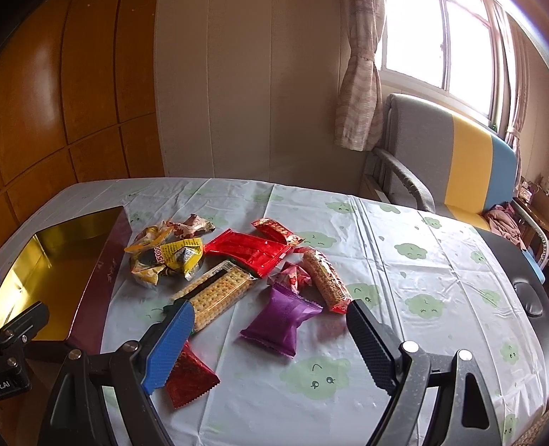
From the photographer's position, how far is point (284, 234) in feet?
1.042

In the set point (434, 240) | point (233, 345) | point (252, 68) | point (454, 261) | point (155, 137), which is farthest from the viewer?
point (155, 137)

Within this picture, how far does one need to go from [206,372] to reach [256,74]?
4.776 feet

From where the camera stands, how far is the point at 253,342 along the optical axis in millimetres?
192

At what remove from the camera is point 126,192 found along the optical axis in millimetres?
530

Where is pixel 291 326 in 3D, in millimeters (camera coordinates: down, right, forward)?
(95, 16, 185)

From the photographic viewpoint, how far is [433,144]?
905 mm

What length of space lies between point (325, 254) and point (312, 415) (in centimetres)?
22.2

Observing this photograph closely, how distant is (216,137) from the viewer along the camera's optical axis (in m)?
1.387

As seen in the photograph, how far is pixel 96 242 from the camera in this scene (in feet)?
1.063

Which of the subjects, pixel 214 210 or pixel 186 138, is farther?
pixel 186 138

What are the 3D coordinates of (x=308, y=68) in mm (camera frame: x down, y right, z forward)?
(-954, 210, 1087)

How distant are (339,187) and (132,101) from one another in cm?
151.9

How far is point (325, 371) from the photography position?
0.541ft

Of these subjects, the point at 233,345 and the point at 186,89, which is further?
the point at 186,89

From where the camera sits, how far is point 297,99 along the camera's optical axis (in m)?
1.193

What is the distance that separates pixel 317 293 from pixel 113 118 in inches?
55.04

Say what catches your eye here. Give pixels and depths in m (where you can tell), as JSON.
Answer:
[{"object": "cracker pack", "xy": [218, 294], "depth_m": 0.223}, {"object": "purple bag", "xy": [280, 320], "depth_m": 0.190}, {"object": "tin", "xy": [44, 272]}, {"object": "red packet", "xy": [189, 377], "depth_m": 0.143}, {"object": "table", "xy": [399, 262], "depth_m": 0.298}]
